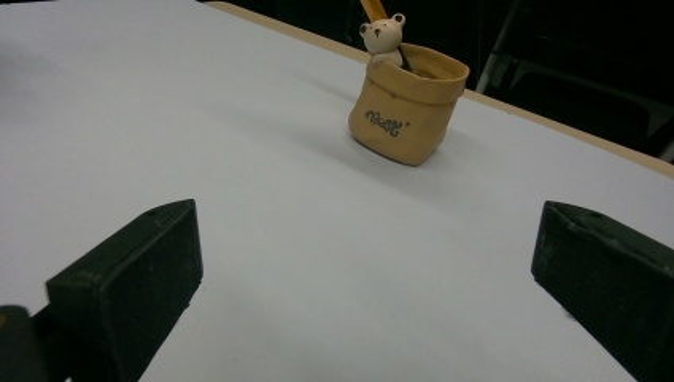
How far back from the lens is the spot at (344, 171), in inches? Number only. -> 10.8
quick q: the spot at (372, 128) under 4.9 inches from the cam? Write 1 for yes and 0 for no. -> 0
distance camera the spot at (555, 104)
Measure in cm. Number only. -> 102.5
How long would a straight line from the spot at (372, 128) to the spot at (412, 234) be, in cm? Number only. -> 9.9
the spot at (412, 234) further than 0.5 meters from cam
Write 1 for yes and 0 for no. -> 0
